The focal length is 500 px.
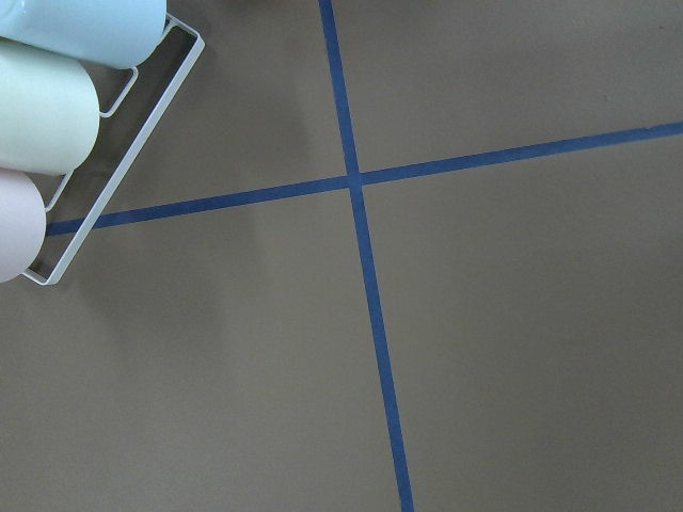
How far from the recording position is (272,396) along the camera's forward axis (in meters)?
0.39

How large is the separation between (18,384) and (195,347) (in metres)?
0.14

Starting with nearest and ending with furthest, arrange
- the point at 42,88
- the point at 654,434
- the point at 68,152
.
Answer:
the point at 42,88, the point at 68,152, the point at 654,434

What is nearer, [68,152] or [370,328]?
[68,152]

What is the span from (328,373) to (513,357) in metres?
0.15

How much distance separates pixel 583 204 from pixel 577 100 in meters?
0.08

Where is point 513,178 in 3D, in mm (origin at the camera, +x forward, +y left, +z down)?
(393, -136, -64)

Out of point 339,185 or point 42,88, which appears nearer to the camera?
point 42,88

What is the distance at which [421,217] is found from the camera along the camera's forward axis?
0.39 m

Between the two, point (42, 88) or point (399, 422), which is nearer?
point (42, 88)

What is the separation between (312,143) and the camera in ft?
1.29

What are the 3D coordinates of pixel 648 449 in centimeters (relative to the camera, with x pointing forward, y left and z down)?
(39.2, -24.3, 15.2)

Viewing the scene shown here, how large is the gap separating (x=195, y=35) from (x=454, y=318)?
0.988ft

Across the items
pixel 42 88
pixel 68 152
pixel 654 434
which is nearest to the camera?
pixel 42 88

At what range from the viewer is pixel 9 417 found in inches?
15.52

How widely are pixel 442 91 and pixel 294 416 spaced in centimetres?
28.3

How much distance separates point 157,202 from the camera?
1.292 ft

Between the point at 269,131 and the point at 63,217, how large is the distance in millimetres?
176

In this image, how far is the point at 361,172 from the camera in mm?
394

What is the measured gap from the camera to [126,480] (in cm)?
39.4

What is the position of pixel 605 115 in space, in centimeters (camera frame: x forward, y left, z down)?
(39.2, -20.9, -11.4)

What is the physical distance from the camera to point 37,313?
394 mm

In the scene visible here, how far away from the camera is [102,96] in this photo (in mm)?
390
